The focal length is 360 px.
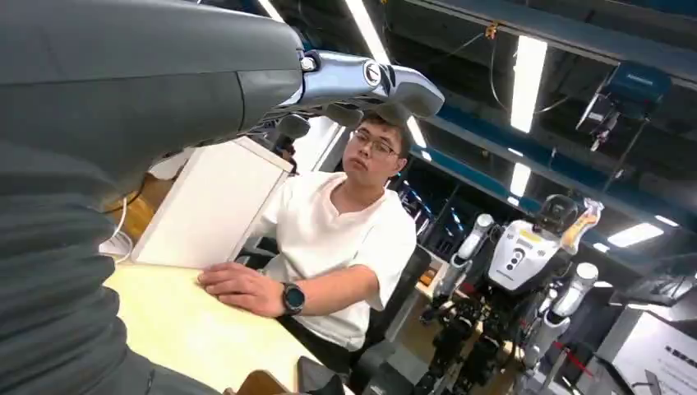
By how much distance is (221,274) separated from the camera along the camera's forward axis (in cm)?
59.5

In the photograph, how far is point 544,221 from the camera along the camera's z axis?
188.7 cm

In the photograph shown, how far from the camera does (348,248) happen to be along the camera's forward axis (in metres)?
0.876

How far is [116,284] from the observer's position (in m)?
0.457

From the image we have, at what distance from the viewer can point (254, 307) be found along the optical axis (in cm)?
60.4

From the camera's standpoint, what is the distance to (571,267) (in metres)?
1.741

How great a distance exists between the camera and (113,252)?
522 millimetres

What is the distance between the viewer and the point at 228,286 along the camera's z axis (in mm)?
582
